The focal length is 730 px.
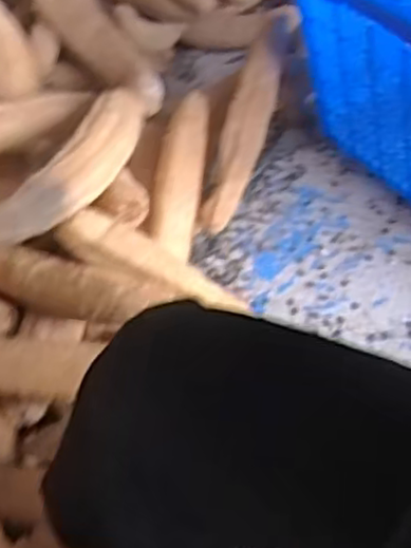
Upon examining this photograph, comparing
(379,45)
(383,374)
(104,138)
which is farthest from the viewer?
(104,138)

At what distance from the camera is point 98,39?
1.194 m

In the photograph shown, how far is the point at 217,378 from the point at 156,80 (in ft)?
2.337

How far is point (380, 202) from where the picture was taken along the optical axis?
1.128 m

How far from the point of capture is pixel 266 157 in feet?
4.034

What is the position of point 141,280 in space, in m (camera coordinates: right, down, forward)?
(-0.075, 0.006, 0.892)

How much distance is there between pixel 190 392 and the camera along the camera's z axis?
1.728 feet

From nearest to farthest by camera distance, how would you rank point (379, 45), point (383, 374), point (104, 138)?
1. point (383, 374)
2. point (379, 45)
3. point (104, 138)

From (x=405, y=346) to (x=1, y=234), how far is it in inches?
21.28

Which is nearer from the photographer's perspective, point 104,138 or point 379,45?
point 379,45

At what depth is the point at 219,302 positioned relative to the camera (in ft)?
2.951

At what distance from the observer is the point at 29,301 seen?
37.36 inches

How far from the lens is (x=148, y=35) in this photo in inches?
49.30

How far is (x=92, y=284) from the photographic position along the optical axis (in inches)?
35.30

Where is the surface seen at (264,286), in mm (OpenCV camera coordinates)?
(87, 18, 1076)

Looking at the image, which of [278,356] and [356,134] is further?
[356,134]

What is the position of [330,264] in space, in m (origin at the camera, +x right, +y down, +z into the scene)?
(0.185, -0.014, 1.078)

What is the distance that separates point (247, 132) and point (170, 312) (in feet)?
2.131

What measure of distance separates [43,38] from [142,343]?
883 mm

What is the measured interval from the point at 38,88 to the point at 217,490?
2.735ft

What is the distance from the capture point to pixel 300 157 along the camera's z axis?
1211 mm

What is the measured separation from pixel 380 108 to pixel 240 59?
484mm

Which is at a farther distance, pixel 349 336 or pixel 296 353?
pixel 349 336
